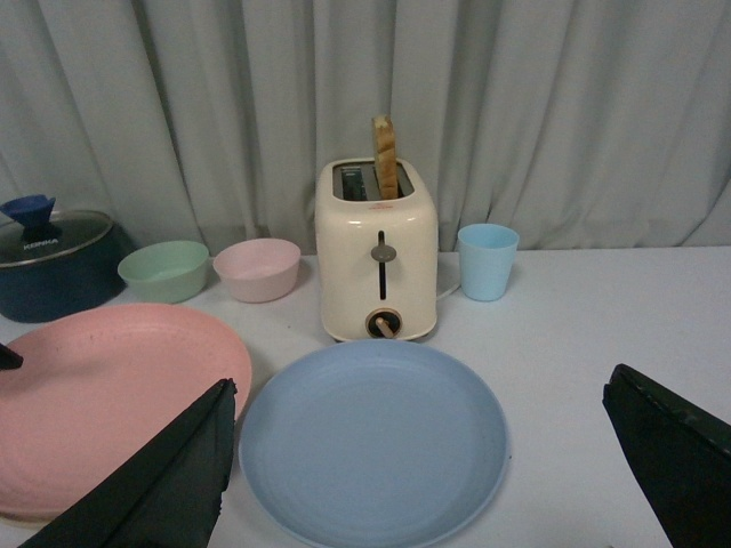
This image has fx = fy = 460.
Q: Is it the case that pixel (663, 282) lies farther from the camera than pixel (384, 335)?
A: yes
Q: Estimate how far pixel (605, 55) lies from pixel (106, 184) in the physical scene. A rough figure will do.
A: 675 millimetres
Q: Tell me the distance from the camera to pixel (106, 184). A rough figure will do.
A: 627 millimetres
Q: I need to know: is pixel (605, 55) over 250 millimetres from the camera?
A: yes
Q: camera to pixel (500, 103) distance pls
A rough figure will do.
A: 565 millimetres
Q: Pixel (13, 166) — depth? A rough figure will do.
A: 614 millimetres
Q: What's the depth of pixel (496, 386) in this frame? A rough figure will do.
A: 460 millimetres
